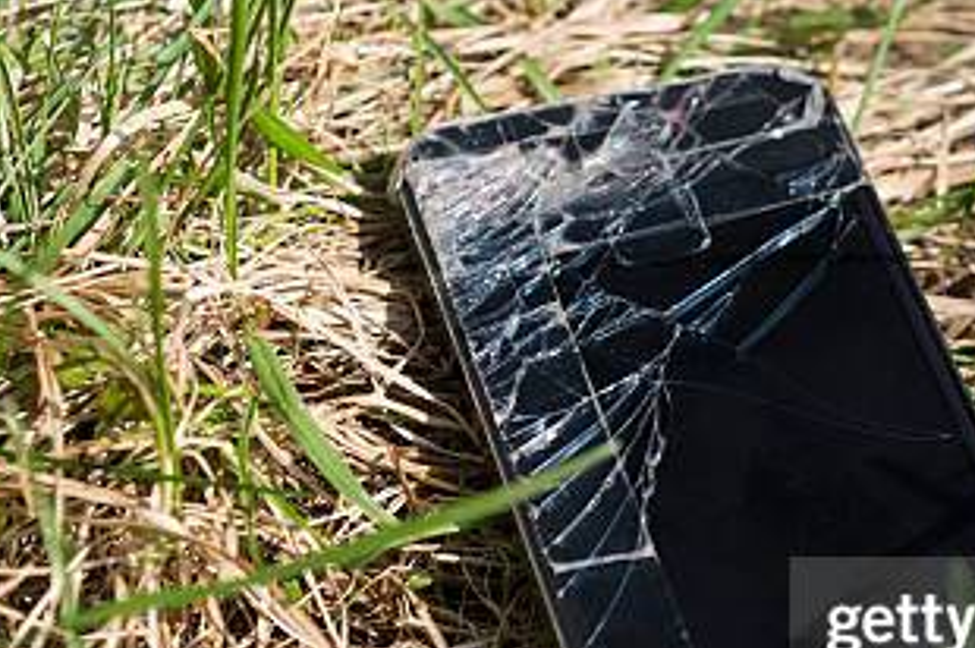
Operator: What's the length of the vector from the smartphone at pixel (699, 410) to the green grass blade at pixel (353, 548)? Report lengths in mm.
Robot: approximately 57 millimetres
Operator: Which one's further back, the green grass blade at pixel (353, 548) or the surface at (451, 212)?
Robot: the surface at (451, 212)
Operator: I want to know how far the smartphone is from the camera. Report lengths in mm.
Robot: approximately 405 millimetres
Operator: Find the depth of the surface at (806, 570). Report lengths in mm.
Robot: approximately 387 millimetres
Operator: Please report the distance between the lens and the surface at (957, 146). Report lengths in mm.
Robot: approximately 473 millimetres
